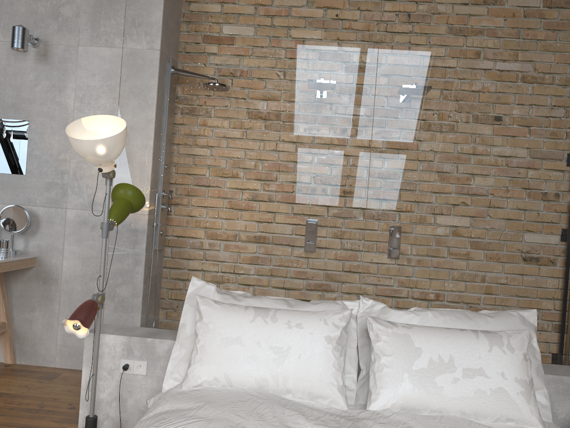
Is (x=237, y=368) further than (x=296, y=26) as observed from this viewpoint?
No

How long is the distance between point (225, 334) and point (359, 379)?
67 centimetres

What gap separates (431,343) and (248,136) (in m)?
1.41

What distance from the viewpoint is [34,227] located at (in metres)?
3.43

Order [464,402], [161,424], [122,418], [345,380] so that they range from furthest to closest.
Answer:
[122,418] → [345,380] → [464,402] → [161,424]

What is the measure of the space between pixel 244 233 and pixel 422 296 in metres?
1.02

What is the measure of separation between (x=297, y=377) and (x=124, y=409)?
1.05 metres

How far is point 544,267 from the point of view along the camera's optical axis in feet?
8.55

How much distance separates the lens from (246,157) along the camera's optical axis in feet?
8.87

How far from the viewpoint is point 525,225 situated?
8.57 feet

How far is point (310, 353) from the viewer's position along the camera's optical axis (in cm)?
208

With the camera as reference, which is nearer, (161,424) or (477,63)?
(161,424)

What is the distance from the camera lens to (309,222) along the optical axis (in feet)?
8.80

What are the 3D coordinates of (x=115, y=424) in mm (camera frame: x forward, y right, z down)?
(2536, -871, 1082)

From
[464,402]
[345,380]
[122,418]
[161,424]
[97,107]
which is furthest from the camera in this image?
[97,107]

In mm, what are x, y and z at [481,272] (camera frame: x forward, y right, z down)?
(2626, 1047, 312)

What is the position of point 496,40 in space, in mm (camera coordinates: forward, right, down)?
(2623, 1122, -921)

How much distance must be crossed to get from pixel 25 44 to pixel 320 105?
204 cm

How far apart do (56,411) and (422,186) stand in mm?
2350

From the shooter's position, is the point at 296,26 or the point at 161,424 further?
the point at 296,26

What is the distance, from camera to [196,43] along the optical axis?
2.72 meters

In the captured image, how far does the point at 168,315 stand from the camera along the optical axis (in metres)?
2.73

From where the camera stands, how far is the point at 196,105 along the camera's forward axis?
2.72m
